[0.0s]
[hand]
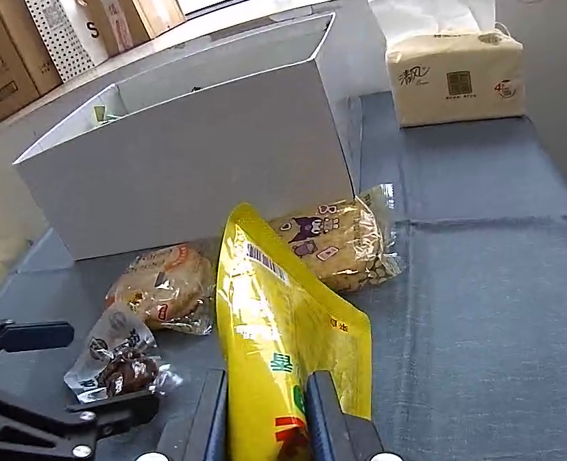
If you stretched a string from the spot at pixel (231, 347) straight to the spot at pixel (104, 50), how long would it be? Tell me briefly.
Roughly 992 millimetres in a straight line.
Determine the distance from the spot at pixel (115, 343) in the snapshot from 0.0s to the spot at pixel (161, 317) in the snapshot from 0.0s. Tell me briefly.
Close to 35 millimetres.
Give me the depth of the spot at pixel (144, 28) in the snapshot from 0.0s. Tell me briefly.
Looks like 838 millimetres.
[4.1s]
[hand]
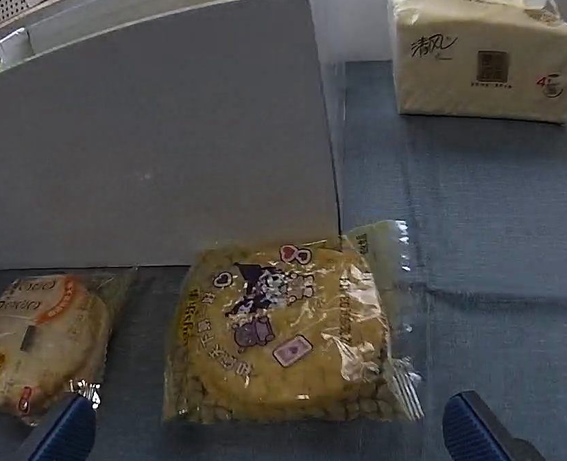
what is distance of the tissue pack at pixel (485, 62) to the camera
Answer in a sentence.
I'd say 245 millimetres.
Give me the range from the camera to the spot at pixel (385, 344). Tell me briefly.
Close to 139 millimetres.
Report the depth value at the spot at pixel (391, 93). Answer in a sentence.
I'd say 321 millimetres.
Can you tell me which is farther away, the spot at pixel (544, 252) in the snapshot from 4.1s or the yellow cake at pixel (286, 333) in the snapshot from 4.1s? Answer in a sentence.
That would be the spot at pixel (544, 252) in the snapshot from 4.1s.
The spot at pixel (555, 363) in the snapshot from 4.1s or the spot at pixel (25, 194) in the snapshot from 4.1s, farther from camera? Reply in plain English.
The spot at pixel (25, 194) in the snapshot from 4.1s, I'd say.
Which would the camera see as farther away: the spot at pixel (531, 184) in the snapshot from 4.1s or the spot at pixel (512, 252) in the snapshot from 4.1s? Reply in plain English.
The spot at pixel (531, 184) in the snapshot from 4.1s, by depth.
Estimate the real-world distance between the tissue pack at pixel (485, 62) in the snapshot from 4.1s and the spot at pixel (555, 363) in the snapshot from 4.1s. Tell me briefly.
Best guess: 199 millimetres.
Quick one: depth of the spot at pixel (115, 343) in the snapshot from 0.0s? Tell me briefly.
Depth: 245 millimetres.
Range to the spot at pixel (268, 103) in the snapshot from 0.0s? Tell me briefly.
Close to 263 millimetres.
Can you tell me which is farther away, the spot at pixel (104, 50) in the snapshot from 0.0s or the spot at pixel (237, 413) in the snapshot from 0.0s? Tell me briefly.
The spot at pixel (104, 50) in the snapshot from 0.0s.
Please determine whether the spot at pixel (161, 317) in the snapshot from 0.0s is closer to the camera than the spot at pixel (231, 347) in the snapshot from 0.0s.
No
